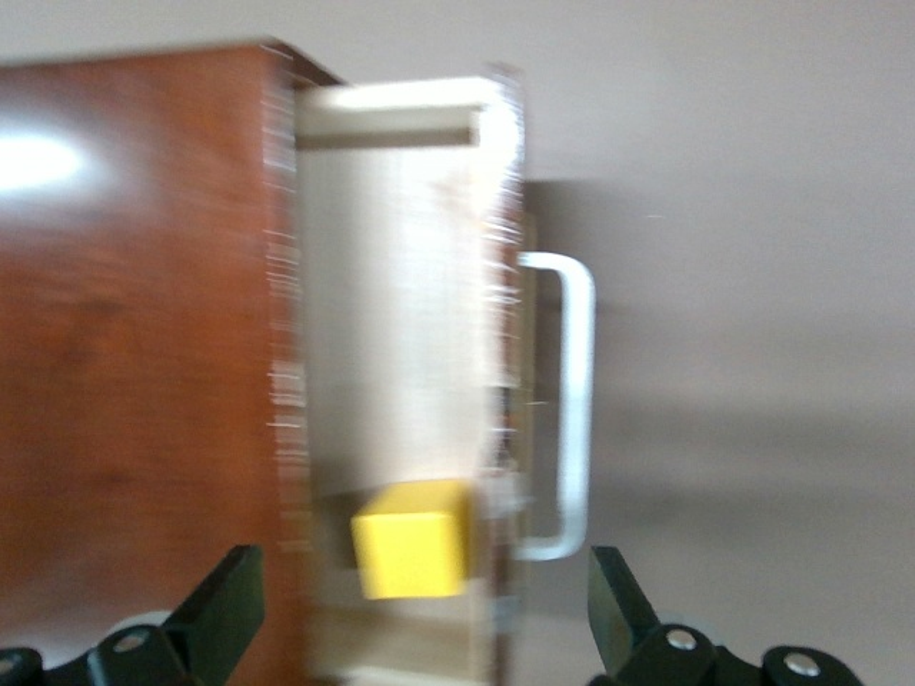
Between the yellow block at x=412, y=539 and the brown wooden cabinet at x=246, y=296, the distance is 15.2 cm.
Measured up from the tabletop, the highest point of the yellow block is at 17.3 cm.
